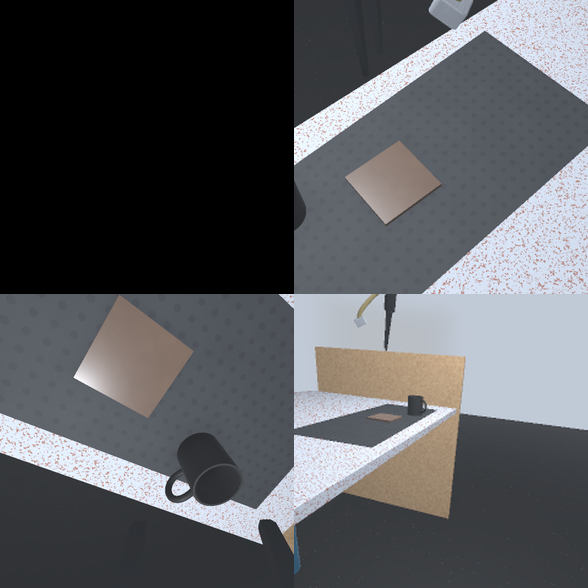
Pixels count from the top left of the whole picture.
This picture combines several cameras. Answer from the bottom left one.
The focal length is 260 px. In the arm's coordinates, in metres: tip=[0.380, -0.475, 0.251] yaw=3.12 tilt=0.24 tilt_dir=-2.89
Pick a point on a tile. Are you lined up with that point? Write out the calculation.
Tile: pixel (132, 359)
Going straight down, the gripper lands at: (133, 363)
Offset right in the picture ≈ -0.001 m
Offset up in the picture ≈ 0.005 m
Picture right, in the arm's axes = (cos(yaw), sin(yaw)) = (cos(3.12), sin(3.12)) = (-1.000, 0.022)
Picture up, in the arm's axes = (-sin(yaw), cos(yaw)) = (-0.022, -1.000)
Move = offset right · picture right + offset up · picture up = -0.001 · (-1.000, 0.022) + 0.005 · (-0.022, -1.000) = (0.001, -0.005) m
Target = tip + move = (0.380, -0.475) + (0.001, -0.005) = (0.381, -0.480) m
Distance to move = √(0.001² + (-0.005)²) = 0.005 m
Lined up (within 0.02 m)? 0.005 < 0.02, so yes
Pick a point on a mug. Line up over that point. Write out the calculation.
Mug: pixel (197, 462)
Going straight down, the gripper lands at: (133, 363)
Offset right in the picture ≈ 0.068 m
Offset up in the picture ≈ -0.117 m
Picture right, in the arm's axes = (cos(yaw), sin(yaw)) = (cos(3.12), sin(3.12)) = (-1.000, 0.022)
Picture up, in the arm's axes = (-sin(yaw), cos(yaw)) = (-0.022, -1.000)
Move = offset right · picture right + offset up · picture up = 0.068 · (-1.000, 0.022) + (-0.117) · (-0.022, -1.000) = (-0.065, 0.118) m
Target = tip + move = (0.380, -0.475) + (-0.065, 0.118) = (0.315, -0.357) m
Distance to move = √((-0.065)² + 0.118²) = 0.135 m
Lined up to begin with (within 0.02 m)? 0.135 ≥ 0.02, so no
